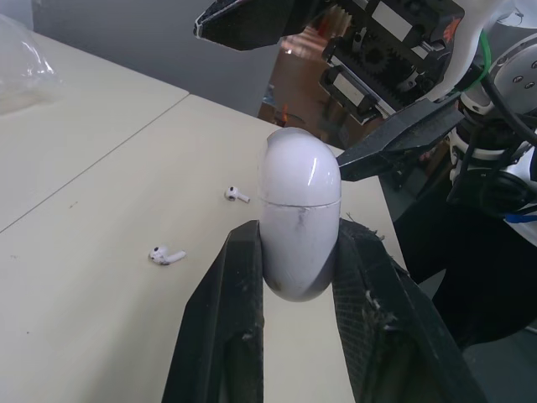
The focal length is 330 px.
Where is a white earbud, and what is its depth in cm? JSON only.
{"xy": [159, 256], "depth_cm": 28.1}
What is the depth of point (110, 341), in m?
0.221
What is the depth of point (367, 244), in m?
0.074
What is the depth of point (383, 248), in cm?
7.3
